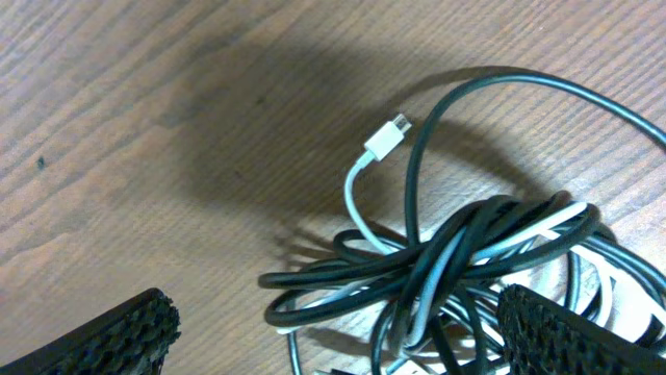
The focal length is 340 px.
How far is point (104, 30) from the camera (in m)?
0.168
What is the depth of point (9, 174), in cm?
18.2
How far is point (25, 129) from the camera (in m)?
0.178
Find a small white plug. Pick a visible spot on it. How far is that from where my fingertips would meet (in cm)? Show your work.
Where the fingertips would meet: pixel (332, 307), depth ≈ 9.5 cm
Small white plug: pixel (387, 139), depth ≈ 15.5 cm
Ahead = object depth - fingertip depth = 15.5 - 9.5 = 6.0 cm
Right of the fingertips ≈ 2.5 cm
Down from the fingertips ≈ -5.6 cm
Straight-line distance = √(ahead² + right² + down²) = √(6.0² + 2.5² + (-5.6)²) = 8.6 cm
